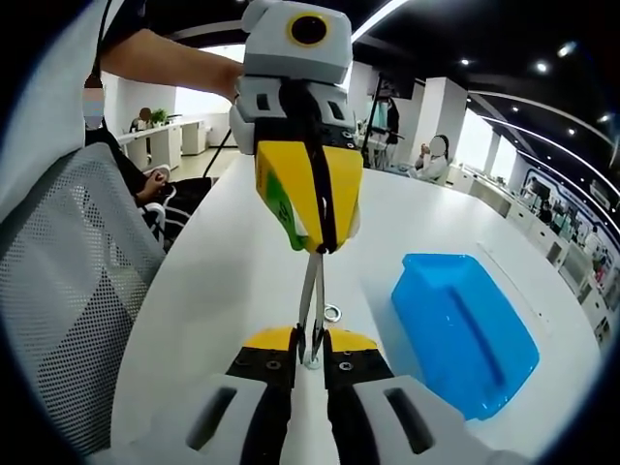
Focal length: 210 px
Prompt: what depth is the surface at x=236, y=336 at
[centimeters]
Response: 14.1 centimeters

Prompt: Looking at this photo, is the surface at x=411, y=104 or the surface at x=252, y=257 farther from where the picture was taken?
Response: the surface at x=411, y=104

Prompt: what depth is the surface at x=203, y=208 at
[centimeters]
Response: 29.5 centimeters

Prompt: How far is the surface at x=433, y=83 from me, looking through this camera? [centimeters]
Response: 268.1 centimeters

Prompt: Please tell me the depth of the surface at x=316, y=175 as seen from the camera. [centimeters]
Response: 9.0 centimeters

Prompt: Estimate the distance from the camera to the surface at x=445, y=108. [centimeters]
Response: 271.5 centimeters

Prompt: From the surface at x=236, y=336, how far is the surface at x=203, y=208? [centimeters]
Response: 22.8 centimeters

